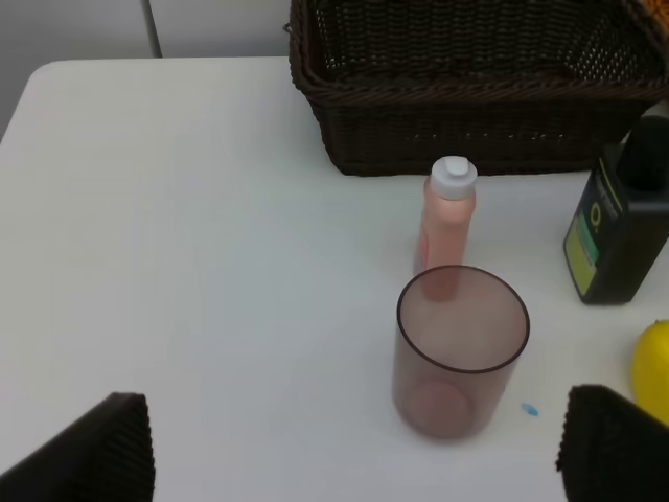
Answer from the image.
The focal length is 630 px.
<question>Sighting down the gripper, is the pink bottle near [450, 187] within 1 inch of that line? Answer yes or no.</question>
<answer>no</answer>
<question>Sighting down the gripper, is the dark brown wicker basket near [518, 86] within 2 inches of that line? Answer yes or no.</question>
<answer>no</answer>
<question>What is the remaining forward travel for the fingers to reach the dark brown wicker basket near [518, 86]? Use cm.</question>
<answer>37.6</answer>
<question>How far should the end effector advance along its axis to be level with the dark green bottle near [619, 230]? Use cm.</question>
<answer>26.3</answer>
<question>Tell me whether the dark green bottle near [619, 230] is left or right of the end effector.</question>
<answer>right</answer>
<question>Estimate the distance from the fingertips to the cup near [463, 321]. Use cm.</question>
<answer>27.0</answer>
